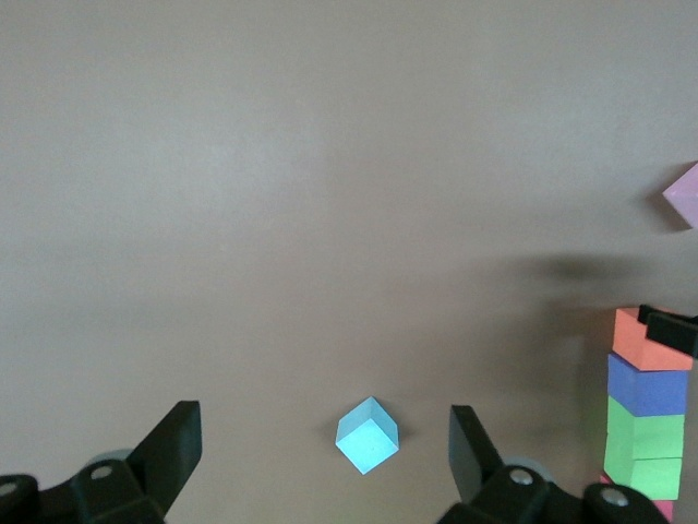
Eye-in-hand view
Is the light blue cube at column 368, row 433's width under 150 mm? Yes.
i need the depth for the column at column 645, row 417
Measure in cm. About 52.6 cm.
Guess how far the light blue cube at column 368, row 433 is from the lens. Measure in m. About 0.548 m.
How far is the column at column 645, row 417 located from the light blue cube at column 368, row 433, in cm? About 34.9 cm.
